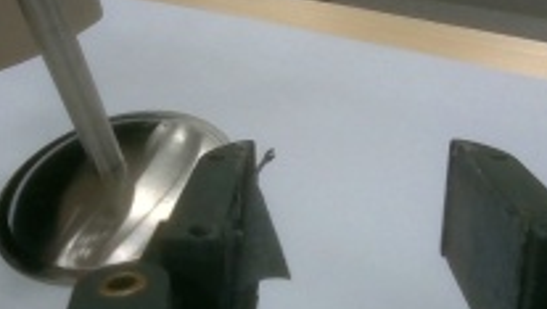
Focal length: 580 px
depth difference (the spot at (x=101, y=244) farther than the spot at (x=521, y=270)):
10 in.
spatial distance the spot at (x=149, y=25) to the spot at (x=426, y=48):
10 in.
farther target (the spot at (x=149, y=25), the spot at (x=495, y=183)):
The spot at (x=149, y=25).
the spot at (x=495, y=183) ↔ the spot at (x=474, y=14) distance:
72 in.
line length the spot at (x=521, y=270) to the spot at (x=418, y=56):
15 in.
the spot at (x=418, y=56) range from camera:
17 in.
the spot at (x=426, y=48) depth value:
19 in.
